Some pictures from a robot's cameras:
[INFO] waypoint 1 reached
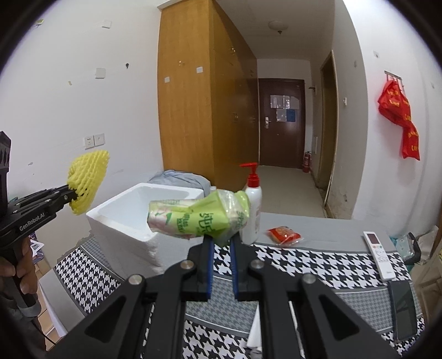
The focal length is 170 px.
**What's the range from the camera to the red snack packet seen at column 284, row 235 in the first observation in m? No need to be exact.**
0.4 m

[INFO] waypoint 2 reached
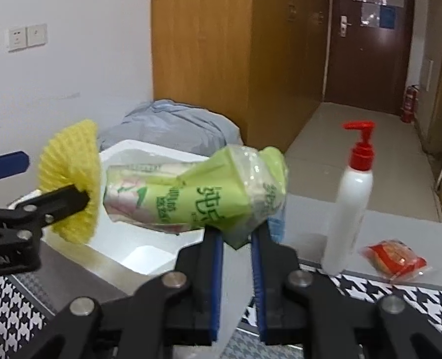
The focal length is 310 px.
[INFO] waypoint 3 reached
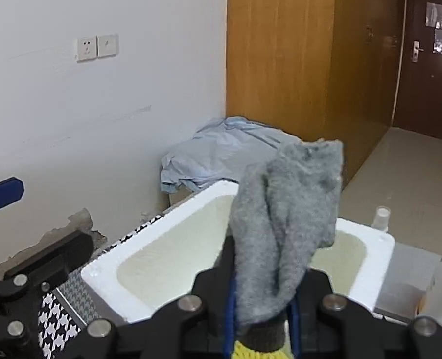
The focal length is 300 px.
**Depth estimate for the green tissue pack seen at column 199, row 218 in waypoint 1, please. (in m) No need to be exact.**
0.1 m

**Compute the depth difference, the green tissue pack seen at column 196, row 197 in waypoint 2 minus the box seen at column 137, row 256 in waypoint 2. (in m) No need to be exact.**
-0.3 m

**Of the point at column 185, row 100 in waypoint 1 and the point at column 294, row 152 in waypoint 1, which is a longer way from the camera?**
the point at column 294, row 152 in waypoint 1

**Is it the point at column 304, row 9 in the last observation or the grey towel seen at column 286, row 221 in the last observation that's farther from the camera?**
the point at column 304, row 9 in the last observation

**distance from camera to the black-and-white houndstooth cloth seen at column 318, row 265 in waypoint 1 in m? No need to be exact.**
0.3 m

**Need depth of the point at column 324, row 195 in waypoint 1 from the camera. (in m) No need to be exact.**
2.2 m

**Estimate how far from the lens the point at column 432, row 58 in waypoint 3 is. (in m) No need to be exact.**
2.6 m

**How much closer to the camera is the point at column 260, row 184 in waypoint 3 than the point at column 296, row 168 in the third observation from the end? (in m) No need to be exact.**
3.5 m

